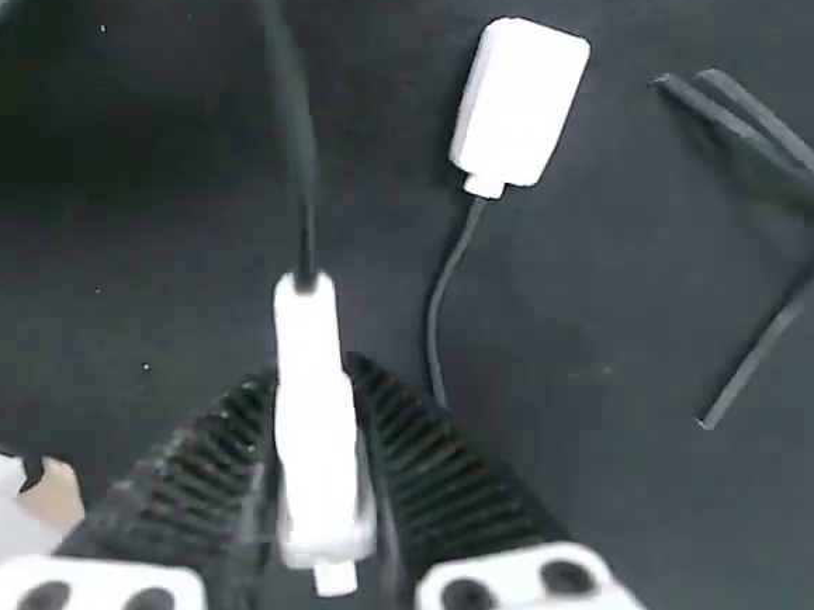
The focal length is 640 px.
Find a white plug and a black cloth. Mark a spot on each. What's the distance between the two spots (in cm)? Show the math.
White plug: at (527, 69), depth ≈ 20.8 cm
Black cloth: at (110, 239), depth ≈ 22.2 cm
Offset across the image ≈ 15.1 cm
Depth offset = 22.2 − 20.8 = 1.4 cm
Total distance = √(offset across the image² + depth offset²) = √(15.1² + 1.4²) = 15.2 cm
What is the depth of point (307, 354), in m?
0.118
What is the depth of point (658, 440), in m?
0.287
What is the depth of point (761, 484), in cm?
30.5
